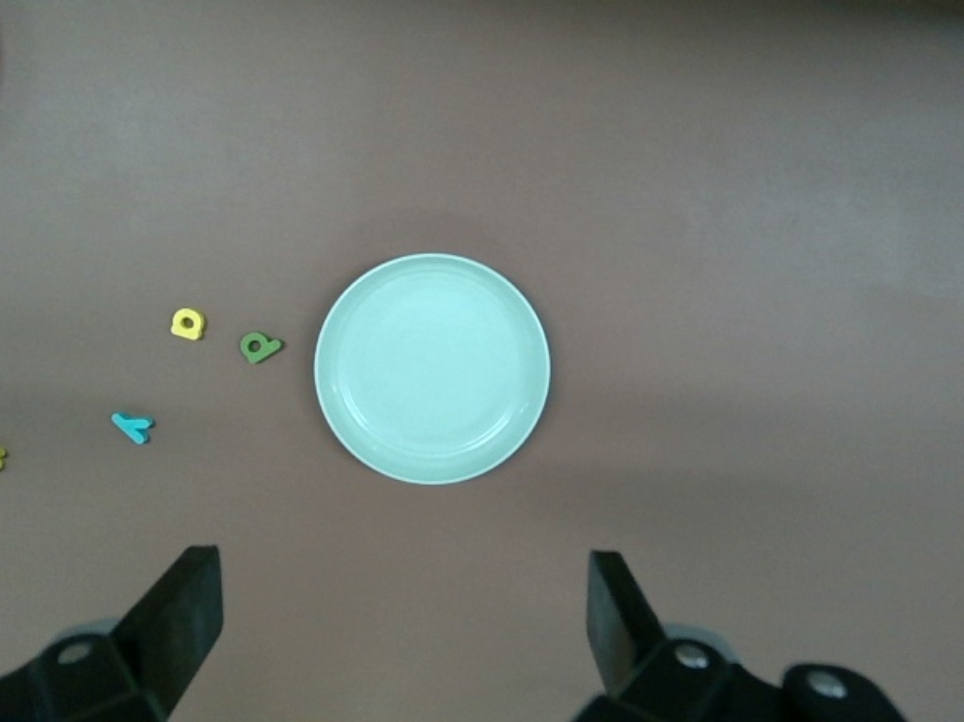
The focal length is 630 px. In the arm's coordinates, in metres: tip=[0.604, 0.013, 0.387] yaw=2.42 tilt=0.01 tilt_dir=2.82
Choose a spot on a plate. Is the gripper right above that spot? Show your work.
Plate: at (431, 354)
Spot straight below the gripper: (430, 355)
Offset right in the picture ≈ 0.002 m
Offset up in the picture ≈ 0.001 m
Picture right, in the arm's axes = (cos(yaw), sin(yaw)) = (cos(2.42), sin(2.42)) = (-0.751, 0.661)
Picture up, in the arm's axes = (-sin(yaw), cos(yaw)) = (-0.661, -0.751)
Move = offset right × picture right + offset up × picture up = 0.002 × (-0.751, 0.661) + 0.001 × (-0.661, -0.751) = (-0.002, 0.001) m
Target = tip + move = (0.604, 0.013) + (-0.002, 0.001) = (0.602, 0.014) m
Length of the move = √((-0.002)² + 0.001²) = 0.002 m
Lined up (within 0.02 m)? 0.002 < 0.02, so yes
